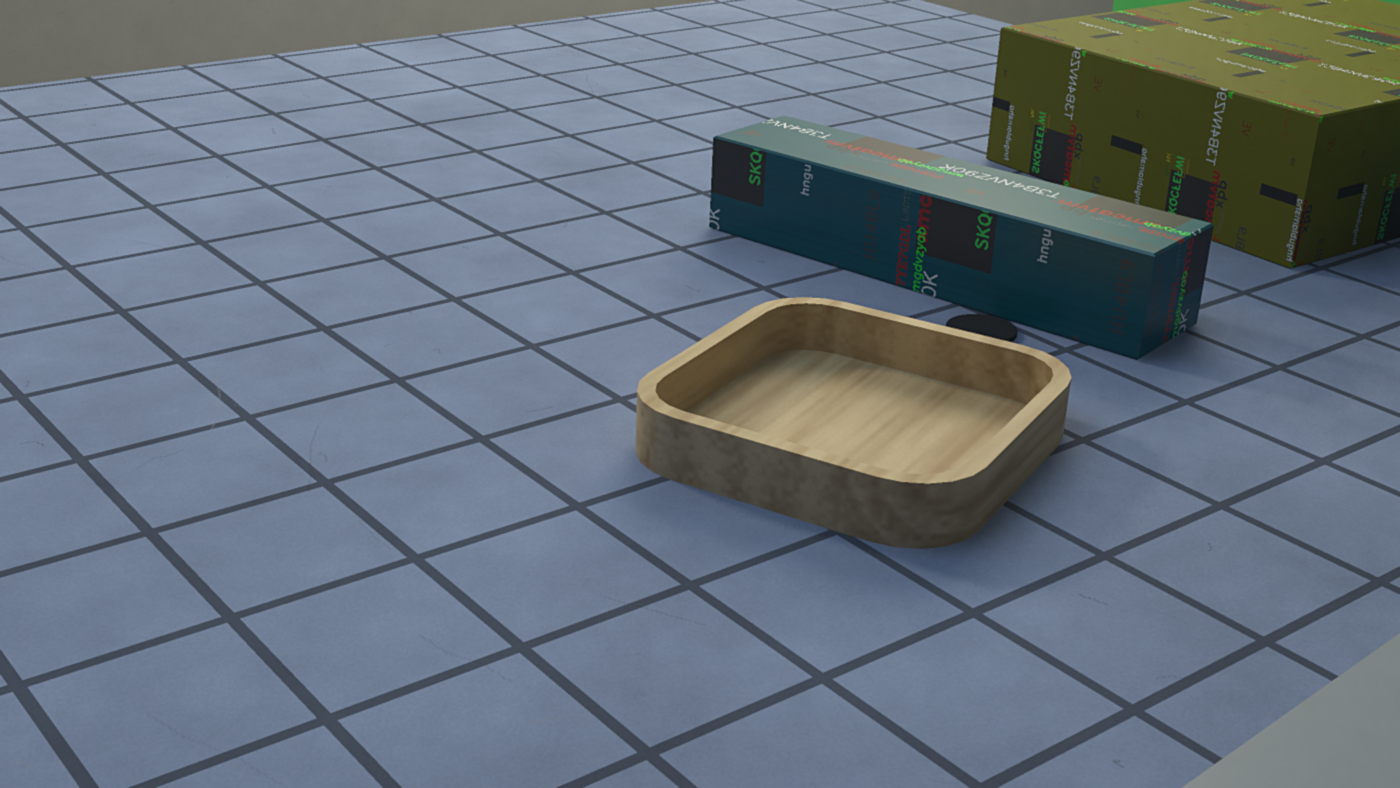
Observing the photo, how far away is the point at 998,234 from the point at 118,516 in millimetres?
305

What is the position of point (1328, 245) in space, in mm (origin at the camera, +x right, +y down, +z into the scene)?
(246, -58, 667)

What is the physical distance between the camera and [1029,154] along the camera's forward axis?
0.754 meters

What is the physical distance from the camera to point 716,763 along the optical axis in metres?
0.361

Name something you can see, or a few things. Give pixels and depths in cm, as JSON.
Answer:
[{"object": "coin", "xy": [984, 326], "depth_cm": 58.6}, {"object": "tray", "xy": [857, 413], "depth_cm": 51.5}]

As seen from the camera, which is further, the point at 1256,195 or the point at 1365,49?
the point at 1365,49

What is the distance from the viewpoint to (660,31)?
988 millimetres

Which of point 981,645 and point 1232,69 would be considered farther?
point 1232,69

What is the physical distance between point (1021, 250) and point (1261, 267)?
0.130 m

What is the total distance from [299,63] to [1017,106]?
0.376 meters

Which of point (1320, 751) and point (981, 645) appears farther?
point (981, 645)

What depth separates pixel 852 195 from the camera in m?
0.624

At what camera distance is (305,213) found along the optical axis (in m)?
0.672

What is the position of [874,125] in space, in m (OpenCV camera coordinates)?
(0.084, -0.129, 0.822)

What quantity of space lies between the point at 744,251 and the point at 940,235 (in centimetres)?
8.3

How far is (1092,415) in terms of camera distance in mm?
528

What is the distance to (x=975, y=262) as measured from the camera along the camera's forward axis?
0.598 m

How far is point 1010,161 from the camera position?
764 mm
